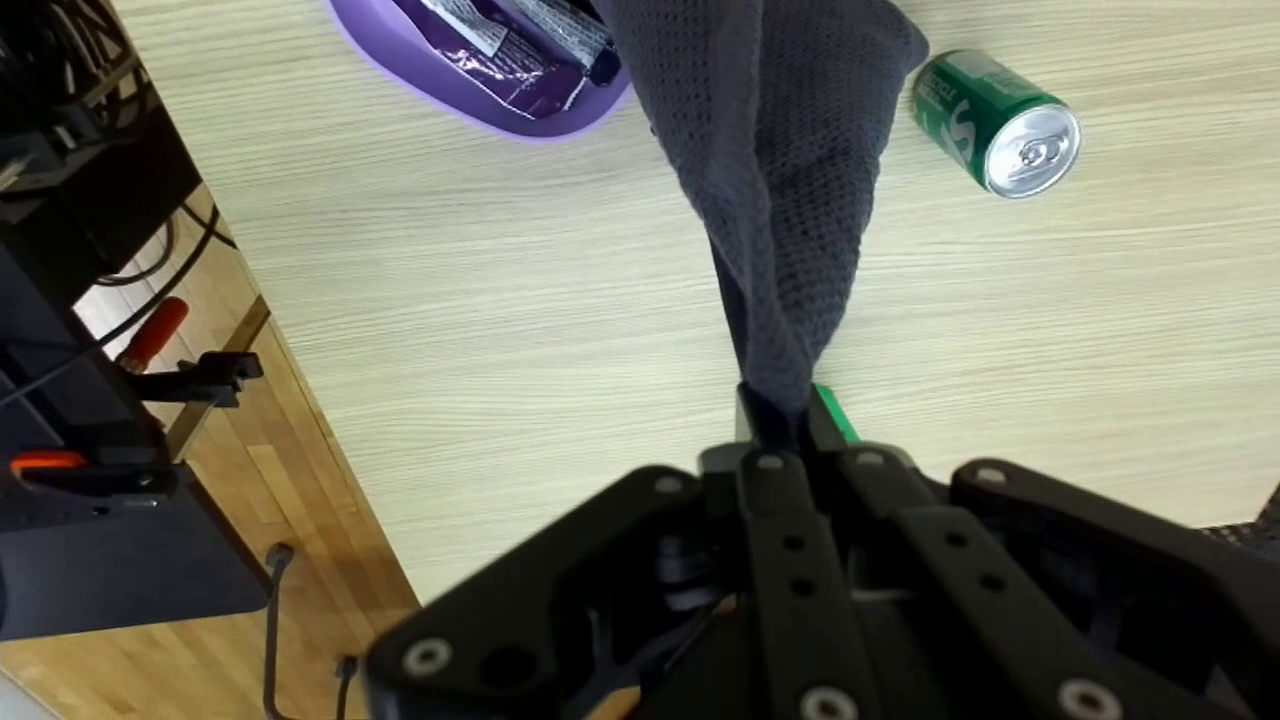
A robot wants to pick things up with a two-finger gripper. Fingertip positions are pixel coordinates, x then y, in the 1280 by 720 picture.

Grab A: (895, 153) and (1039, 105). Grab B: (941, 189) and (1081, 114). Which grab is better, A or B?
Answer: B

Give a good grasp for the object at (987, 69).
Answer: [[953, 184], [1060, 74]]

